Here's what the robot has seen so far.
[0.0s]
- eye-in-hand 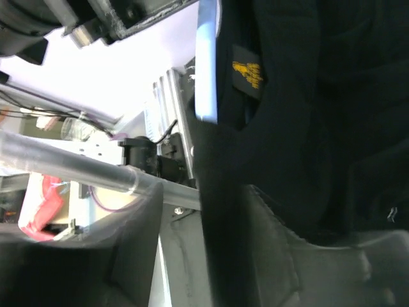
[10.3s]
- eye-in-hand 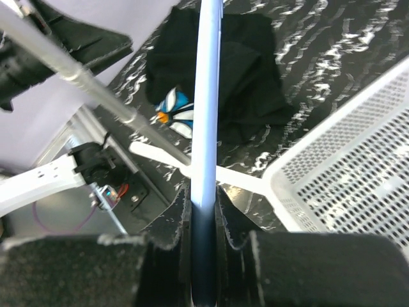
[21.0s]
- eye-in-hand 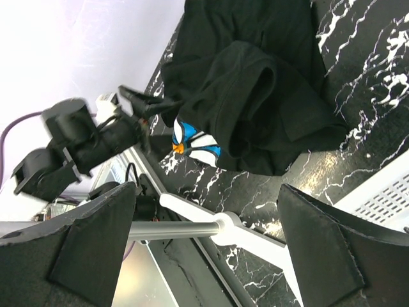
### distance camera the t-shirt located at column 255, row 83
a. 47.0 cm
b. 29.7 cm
b

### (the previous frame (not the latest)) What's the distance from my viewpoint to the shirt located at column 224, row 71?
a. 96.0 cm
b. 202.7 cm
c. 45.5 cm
c

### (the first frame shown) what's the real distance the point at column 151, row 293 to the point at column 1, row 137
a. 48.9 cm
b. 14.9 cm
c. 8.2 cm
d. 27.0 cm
a

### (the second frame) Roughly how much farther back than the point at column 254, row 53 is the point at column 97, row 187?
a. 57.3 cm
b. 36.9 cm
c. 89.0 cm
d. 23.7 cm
d

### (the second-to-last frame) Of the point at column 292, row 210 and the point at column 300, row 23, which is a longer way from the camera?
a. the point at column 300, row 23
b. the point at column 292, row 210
a

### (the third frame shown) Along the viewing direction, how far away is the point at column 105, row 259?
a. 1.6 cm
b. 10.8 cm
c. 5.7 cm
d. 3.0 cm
b

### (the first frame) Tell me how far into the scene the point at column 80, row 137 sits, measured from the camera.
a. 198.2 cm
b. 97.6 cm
b

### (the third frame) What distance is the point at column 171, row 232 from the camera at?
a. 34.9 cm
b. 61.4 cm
a

